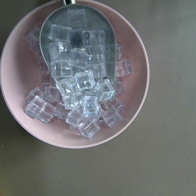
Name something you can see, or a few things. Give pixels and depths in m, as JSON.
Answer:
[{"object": "ice bowl", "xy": [74, 74], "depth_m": 0.263}]

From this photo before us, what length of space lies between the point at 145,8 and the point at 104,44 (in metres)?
0.15

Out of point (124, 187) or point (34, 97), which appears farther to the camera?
point (124, 187)

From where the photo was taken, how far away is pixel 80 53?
0.850 ft

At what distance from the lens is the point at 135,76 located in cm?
29.8

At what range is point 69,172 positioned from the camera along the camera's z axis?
1.222ft

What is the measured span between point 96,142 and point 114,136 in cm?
2.7

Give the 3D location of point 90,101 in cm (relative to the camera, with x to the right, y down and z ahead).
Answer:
(-1.0, 0.6, 27.1)

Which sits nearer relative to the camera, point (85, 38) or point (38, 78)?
point (85, 38)

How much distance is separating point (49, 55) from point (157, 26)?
0.715 ft

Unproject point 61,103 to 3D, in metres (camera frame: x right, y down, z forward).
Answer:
(-0.056, 0.008, 0.292)

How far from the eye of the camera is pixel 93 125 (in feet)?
0.94

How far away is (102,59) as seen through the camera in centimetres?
26.5

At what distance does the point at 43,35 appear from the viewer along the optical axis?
243mm

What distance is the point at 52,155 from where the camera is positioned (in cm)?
36.3

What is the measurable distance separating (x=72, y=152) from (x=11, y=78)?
186 millimetres

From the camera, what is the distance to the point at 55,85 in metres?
0.29

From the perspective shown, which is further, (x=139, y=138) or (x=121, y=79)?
(x=139, y=138)
